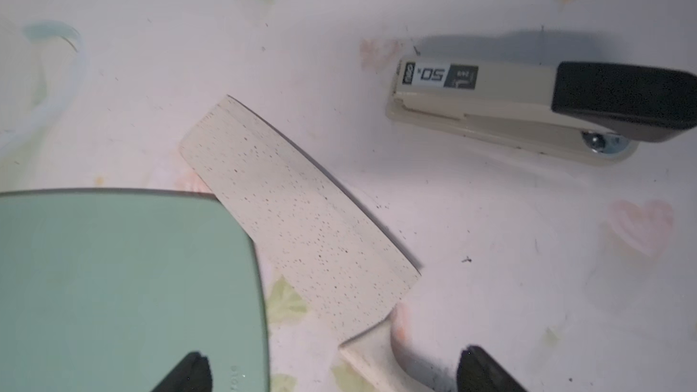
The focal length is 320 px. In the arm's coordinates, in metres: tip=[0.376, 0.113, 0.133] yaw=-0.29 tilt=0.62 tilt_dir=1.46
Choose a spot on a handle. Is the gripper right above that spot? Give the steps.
Handle: pixel (378, 375)
Spot straight below the gripper: (352, 282)
Offset right in the picture ≈ 0.016 m
Offset up in the picture ≈ -0.055 m
Picture right, in the arm's axes = (cos(yaw), sin(yaw)) = (cos(-0.29), sin(-0.29)) = (0.958, -0.286)
Picture up, in the arm's axes = (-sin(yaw), cos(yaw)) = (0.286, 0.958)
Move = offset right * picture right + offset up * picture up = 0.016 * (0.958, -0.286) + (-0.055) * (0.286, 0.958) = (0.000, -0.057) m
New position = tip + move = (0.376, 0.113) + (0.000, -0.057) = (0.376, 0.056) m
Distance to move = sqrt(0.000^2 + (-0.057)^2) = 0.057 m
Lined up (within 0.02 m)? 0.057 >= 0.02, so no
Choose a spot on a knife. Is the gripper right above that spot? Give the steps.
Knife: pixel (300, 224)
Spot straight below the gripper: (352, 282)
Offset right in the picture ≈ -0.036 m
Offset up in the picture ≈ 0.035 m
Picture right, in the arm's axes = (cos(yaw), sin(yaw)) = (cos(-0.29), sin(-0.29)) = (0.958, -0.286)
Picture up, in the arm's axes = (-sin(yaw), cos(yaw)) = (0.286, 0.958)
Move = offset right * picture right + offset up * picture up = -0.036 * (0.958, -0.286) + 0.035 * (0.286, 0.958) = (-0.024, 0.044) m
New position = tip + move = (0.376, 0.113) + (-0.024, 0.044) = (0.352, 0.157) m
Distance to move = sqrt((-0.024)^2 + 0.044^2) = 0.050 m
Lined up (within 0.02 m)? 0.050 >= 0.02, so no
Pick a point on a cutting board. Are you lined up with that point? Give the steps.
Cutting board: pixel (62, 302)
Spot straight below the gripper: (352, 282)
Offset right in the picture ≈ -0.215 m
Offset up in the picture ≈ -0.019 m
Picture right, in the arm's axes = (cos(yaw), sin(yaw)) = (cos(-0.29), sin(-0.29)) = (0.958, -0.286)
Picture up, in the arm's axes = (-sin(yaw), cos(yaw)) = (0.286, 0.958)
Move = offset right * picture right + offset up * picture up = -0.215 * (0.958, -0.286) + (-0.019) * (0.286, 0.958) = (-0.211, 0.043) m
New position = tip + move = (0.376, 0.113) + (-0.211, 0.043) = (0.165, 0.156) m
Distance to move = sqrt((-0.211)^2 + 0.043^2) = 0.215 m
Lined up (within 0.02 m)? 0.215 >= 0.02, so no
